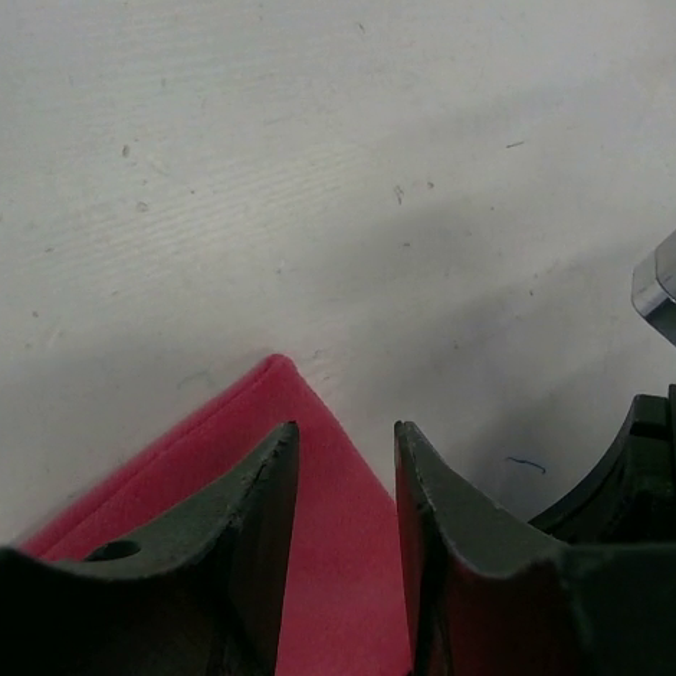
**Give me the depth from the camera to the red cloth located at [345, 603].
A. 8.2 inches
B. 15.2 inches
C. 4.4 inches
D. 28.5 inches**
A.

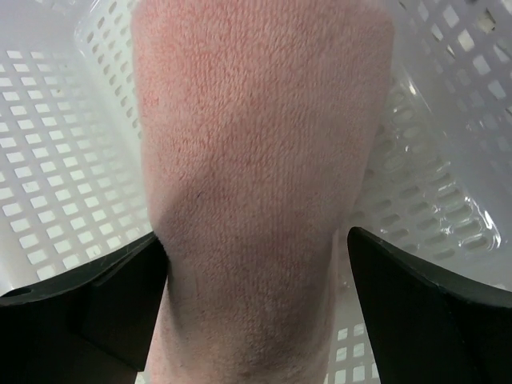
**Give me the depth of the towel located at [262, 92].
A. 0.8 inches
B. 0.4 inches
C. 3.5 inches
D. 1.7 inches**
C.

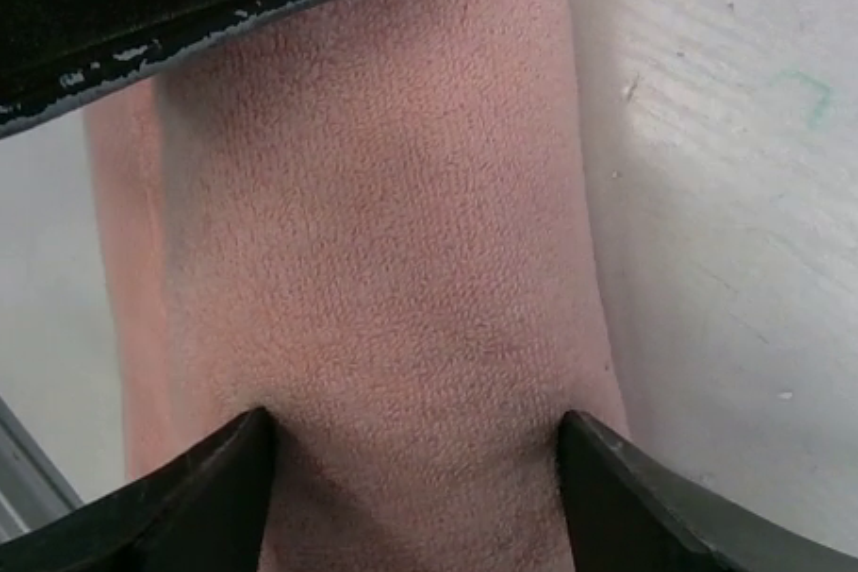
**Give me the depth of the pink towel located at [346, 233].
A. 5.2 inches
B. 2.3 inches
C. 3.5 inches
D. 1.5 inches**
A.

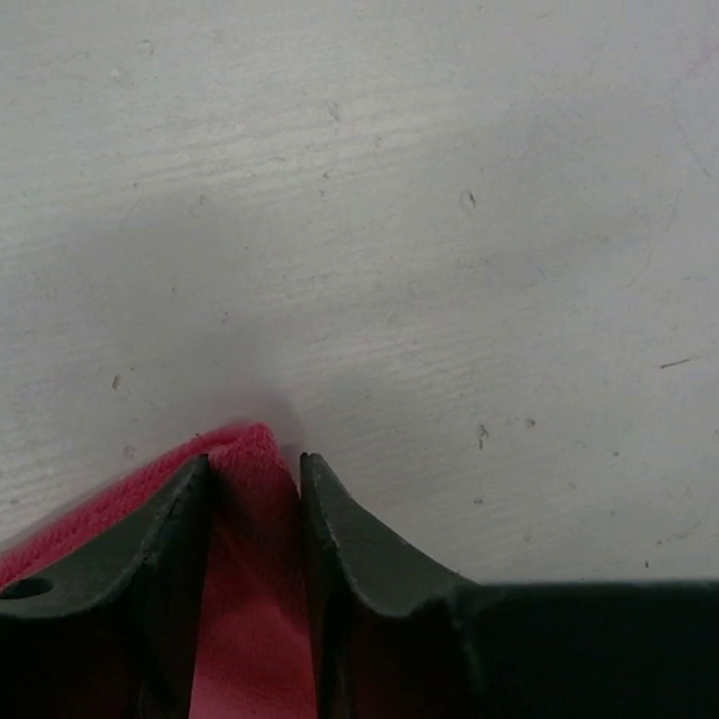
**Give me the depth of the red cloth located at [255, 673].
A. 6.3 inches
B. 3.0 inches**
A.

